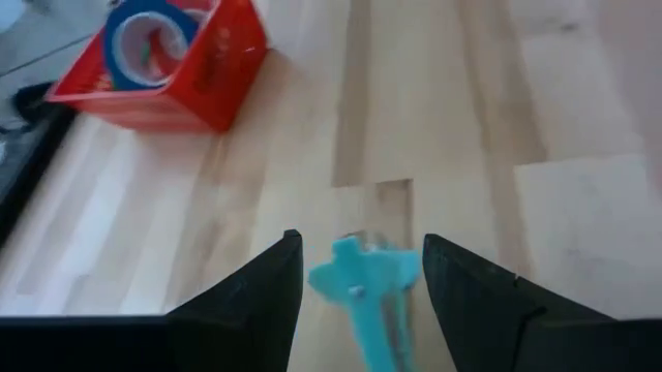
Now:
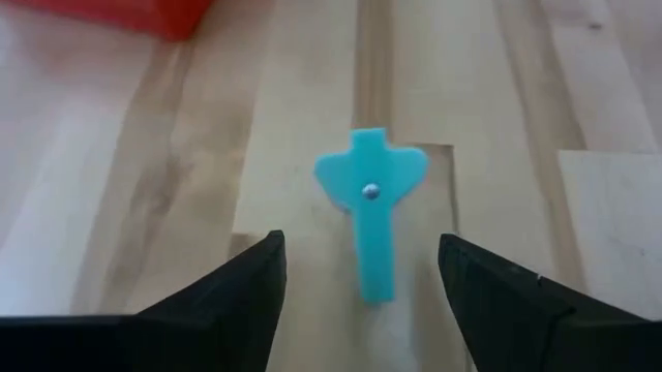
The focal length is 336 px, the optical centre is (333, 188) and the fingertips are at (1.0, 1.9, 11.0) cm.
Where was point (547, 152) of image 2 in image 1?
[504, 169]
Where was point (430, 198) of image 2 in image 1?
[389, 227]
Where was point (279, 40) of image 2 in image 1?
[285, 118]
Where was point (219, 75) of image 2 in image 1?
[245, 153]
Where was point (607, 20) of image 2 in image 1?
[584, 18]
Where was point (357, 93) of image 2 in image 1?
[337, 149]
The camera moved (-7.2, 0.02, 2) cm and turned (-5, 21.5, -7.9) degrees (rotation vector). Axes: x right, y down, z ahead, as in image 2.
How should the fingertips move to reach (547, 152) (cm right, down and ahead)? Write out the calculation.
Same point in image 1: (504, 169)
Lens distortion: small
Corrected for the turn = (504, 169) rotated by (5, -21.5, 7.9) degrees = (369, 156)
Shift in x = 369 - 547 = -178 px
Pixels from centre = 369 - 333 = 36 px
Depth = (focal length * move right - pixels from centre * move ahead) / shift = (336 * (-7.2) - 36 * 2) / (-178) = (-2419.2 - 72) / (-178) = -2491.2 / (-178) = 14.0 cm
Right of the camera = (x - centre x) * depth / focal length = (547 - 333) * 14.0 / 336 = 8.9 cm
Down from the camera = (y - centre y) * depth / focal length = (152 - 188) * 14.0 / 336 = -1.5 cm
Offset = (right, down, depth) - fingertips = (8.9, -1.5, 14.0) - (1.0, 1.9, 11.0) = (7.9, -3.4, 3.0) cm
Would closing now pinch that exact spot? no
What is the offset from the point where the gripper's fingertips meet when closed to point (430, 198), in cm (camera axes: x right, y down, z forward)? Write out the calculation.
Same point in image 1: (389, 227)
Lens distortion: small
Corrected for the turn = (389, 227) rotated by (5, -21.5, 7.9) degrees = (258, 196)
Shift in x = 258 - 430 = -172 px
Pixels from centre = 258 - 333 = -75 px
Depth = (focal length * move right - pixels from centre * move ahead) / shift = (336 * (-7.2) - (-75) * 2) / (-172) = (-2419.2 - (-150)) / (-172) = -2269.2 / (-172) = 13.2 cm
Right of the camera = (x - centre x) * depth / focal length = (430 - 333) * 13.2 / 336 = 3.8 cm
Down from the camera = (y - centre y) * depth / focal length = (198 - 188) * 13.2 / 336 = 0.4 cm
Offset = (right, down, depth) - fingertips = (3.8, 0.4, 13.2) - (1.0, 1.9, 11.0) = (2.8, -1.5, 2.2) cm
Would closing now pinch that exact spot? no
